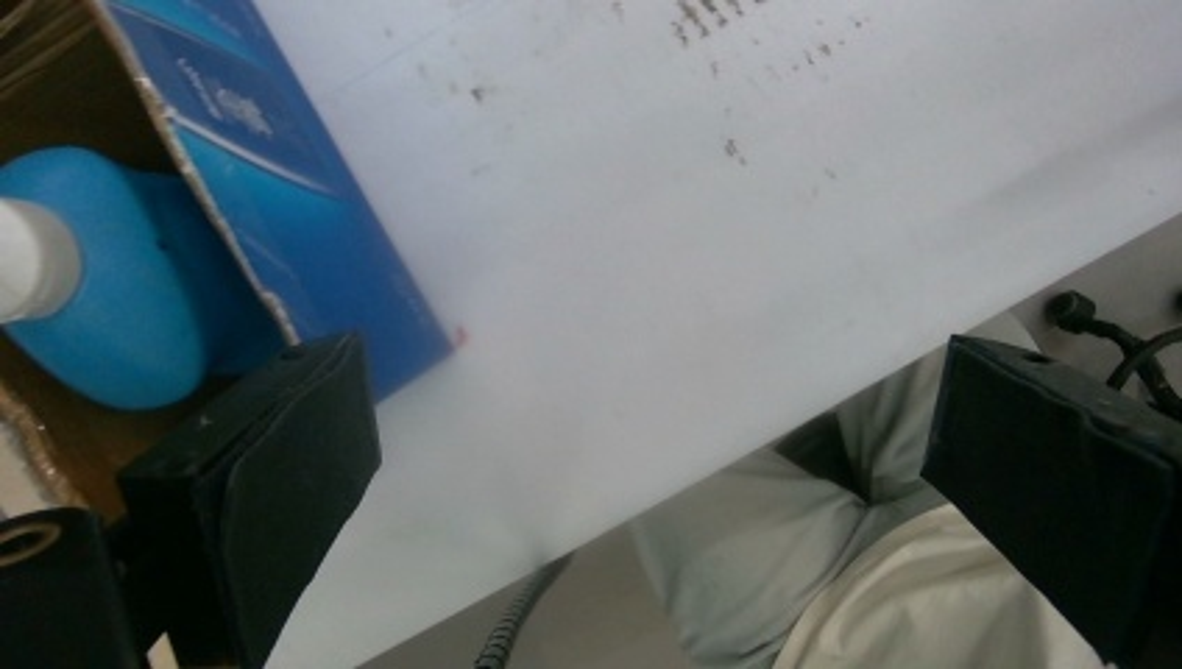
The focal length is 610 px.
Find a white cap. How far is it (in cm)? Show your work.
Pixel: (32, 257)
Edge pixels: (41, 207), (41, 316)
Size in pixels = 316 − 207 = 109 px
Actual size ≈ 2.9 cm
Depth = focal length × actual size ÷ size in pixels = 610 × 2.9 ÷ 109 = 16.2 cm
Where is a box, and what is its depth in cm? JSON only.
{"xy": [299, 210], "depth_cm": 24.0}
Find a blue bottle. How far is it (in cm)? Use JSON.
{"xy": [118, 285], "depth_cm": 17.6}
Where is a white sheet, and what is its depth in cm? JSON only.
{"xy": [726, 221], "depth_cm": 34.5}
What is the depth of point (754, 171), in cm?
34.2
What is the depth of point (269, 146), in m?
0.241
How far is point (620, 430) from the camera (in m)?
0.357
